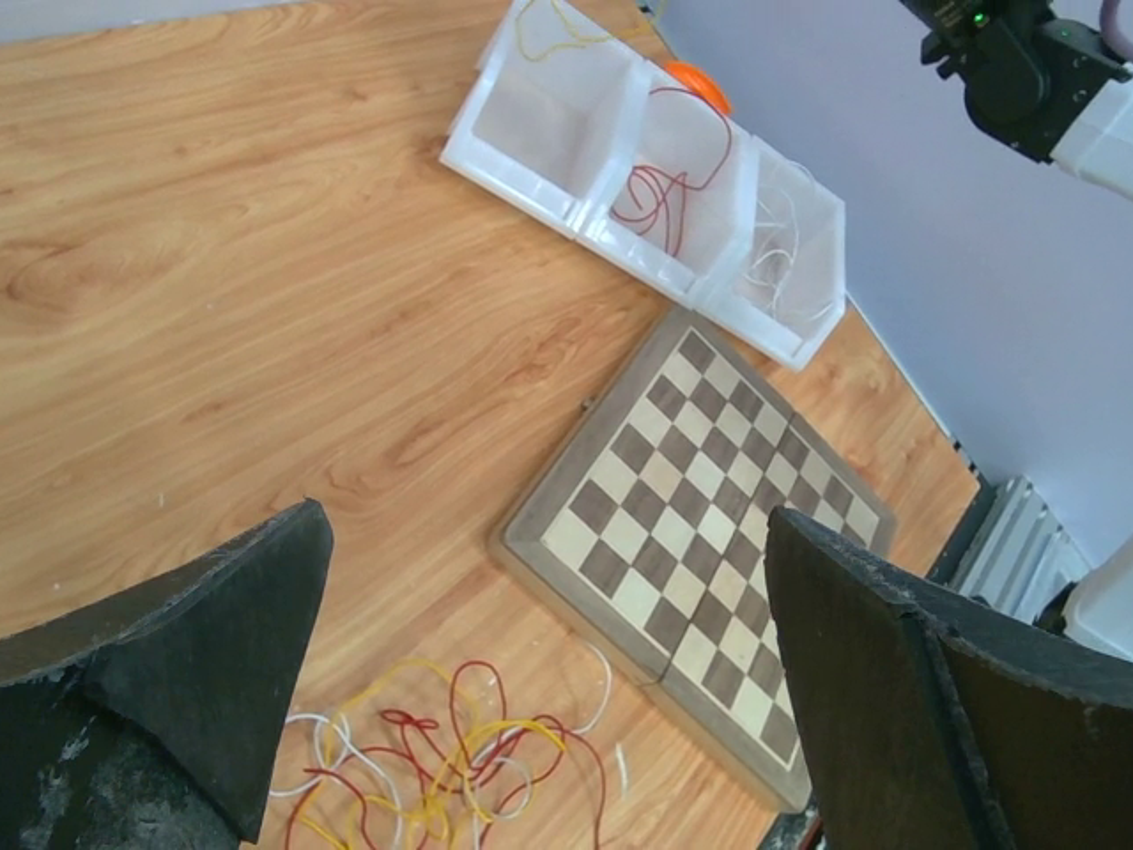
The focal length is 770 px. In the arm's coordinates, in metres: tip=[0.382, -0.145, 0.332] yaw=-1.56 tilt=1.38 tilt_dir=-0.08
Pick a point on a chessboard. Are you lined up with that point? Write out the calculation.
Chessboard: pixel (632, 539)
Spot straight below the gripper: (271, 704)
Offset right in the image ≈ 0.218 m
Offset up in the image ≈ 0.123 m
Image right, in the arm's axes = (cos(yaw), sin(yaw)) = (cos(-1.56), sin(-1.56)) = (0.011, -1.000)
Image up, in the arm's axes = (-sin(yaw), cos(yaw)) = (1.000, 0.011)
Move = offset right · image right + offset up · image up = 0.218 · (0.011, -1.000) + 0.123 · (1.000, 0.011) = (0.125, -0.217) m
Goal = tip + move = (0.382, -0.145) + (0.125, -0.217) = (0.507, -0.362) m
Distance to move = √(0.125² + (-0.217)²) = 0.250 m
Lined up (within 0.02 m)? 0.250 ≥ 0.02, so no
